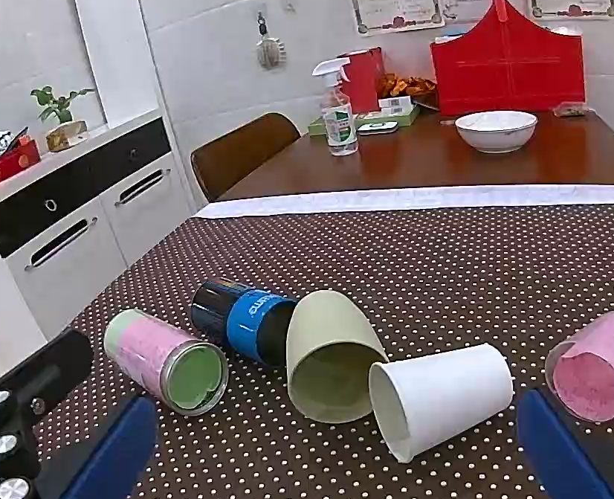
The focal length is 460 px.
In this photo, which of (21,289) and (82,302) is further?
(82,302)

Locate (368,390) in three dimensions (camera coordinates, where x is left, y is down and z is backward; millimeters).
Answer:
(-49, 114, -360)

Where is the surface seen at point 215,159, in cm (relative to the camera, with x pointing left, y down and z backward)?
(22.6, -22.3, -110.9)

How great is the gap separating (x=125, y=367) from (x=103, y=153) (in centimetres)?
127.8

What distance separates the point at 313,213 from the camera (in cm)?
74.2

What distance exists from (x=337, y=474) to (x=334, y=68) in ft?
2.848

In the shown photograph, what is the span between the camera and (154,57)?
5.437 feet

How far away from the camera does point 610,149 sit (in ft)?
2.417

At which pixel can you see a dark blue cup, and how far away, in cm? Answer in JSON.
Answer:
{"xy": [245, 319], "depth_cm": 40.7}

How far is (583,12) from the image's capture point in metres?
1.041

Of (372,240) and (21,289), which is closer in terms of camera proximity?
(372,240)

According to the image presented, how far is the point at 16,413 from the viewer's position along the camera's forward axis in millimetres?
97

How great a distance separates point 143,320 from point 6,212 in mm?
1015

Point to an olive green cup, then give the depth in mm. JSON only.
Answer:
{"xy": [331, 360], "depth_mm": 376}

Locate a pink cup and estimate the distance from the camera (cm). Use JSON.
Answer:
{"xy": [598, 367], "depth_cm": 26.7}

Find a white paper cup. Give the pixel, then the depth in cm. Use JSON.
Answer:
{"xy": [442, 397], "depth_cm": 27.6}

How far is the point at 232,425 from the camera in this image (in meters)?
0.371

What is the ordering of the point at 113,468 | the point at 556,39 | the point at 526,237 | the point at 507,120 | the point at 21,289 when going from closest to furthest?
the point at 113,468
the point at 526,237
the point at 507,120
the point at 556,39
the point at 21,289

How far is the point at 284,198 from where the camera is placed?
32.62 inches

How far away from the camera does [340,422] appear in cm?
34.7

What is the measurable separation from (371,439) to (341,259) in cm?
29.0
